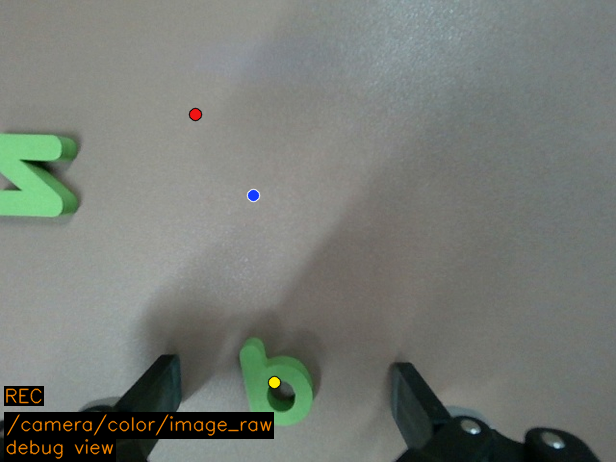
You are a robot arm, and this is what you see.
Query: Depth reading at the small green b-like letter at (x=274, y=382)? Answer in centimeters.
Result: 14.4
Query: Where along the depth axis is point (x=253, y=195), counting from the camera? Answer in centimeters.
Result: 14.0
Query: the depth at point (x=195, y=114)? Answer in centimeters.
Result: 13.8
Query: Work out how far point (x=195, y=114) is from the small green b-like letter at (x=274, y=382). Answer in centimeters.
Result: 10.6
